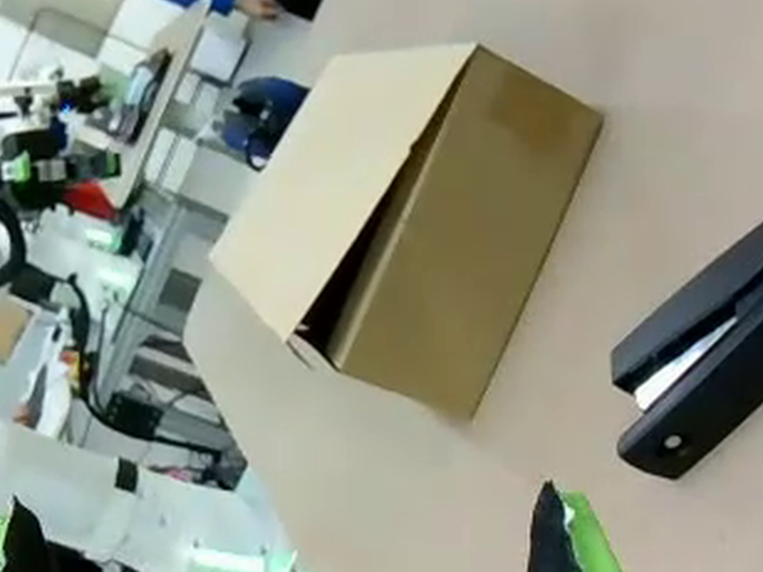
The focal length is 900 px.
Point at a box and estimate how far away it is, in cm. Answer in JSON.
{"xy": [409, 219], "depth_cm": 44.5}
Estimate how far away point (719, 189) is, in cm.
35.9
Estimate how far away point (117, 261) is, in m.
2.43
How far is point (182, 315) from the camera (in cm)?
241.5
